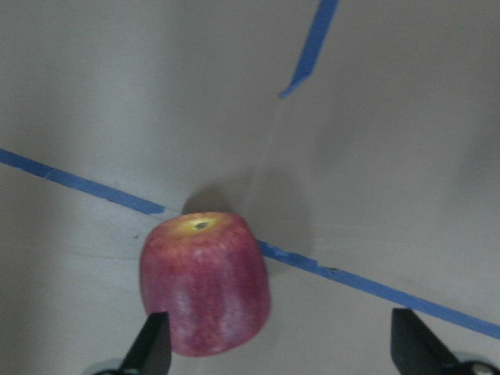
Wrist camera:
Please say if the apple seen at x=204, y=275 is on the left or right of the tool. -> left
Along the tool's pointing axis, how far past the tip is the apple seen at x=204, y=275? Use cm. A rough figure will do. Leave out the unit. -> 3
